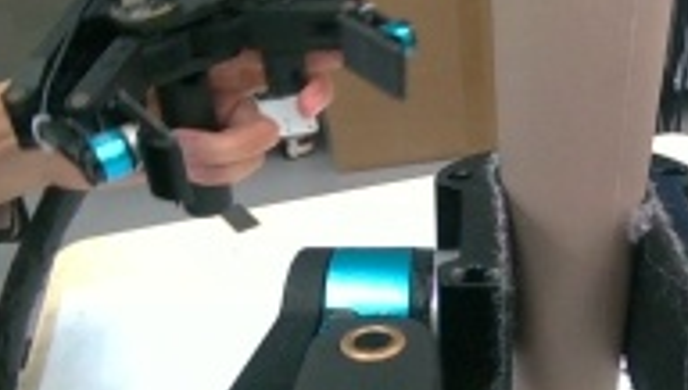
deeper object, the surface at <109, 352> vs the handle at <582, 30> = surface at <109, 352>
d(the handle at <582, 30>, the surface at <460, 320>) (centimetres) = 3.1
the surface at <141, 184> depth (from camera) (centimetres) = 213.2
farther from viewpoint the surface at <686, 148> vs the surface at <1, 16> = surface at <1, 16>
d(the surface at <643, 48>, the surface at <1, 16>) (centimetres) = 270.5
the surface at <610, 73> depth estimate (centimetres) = 7.6
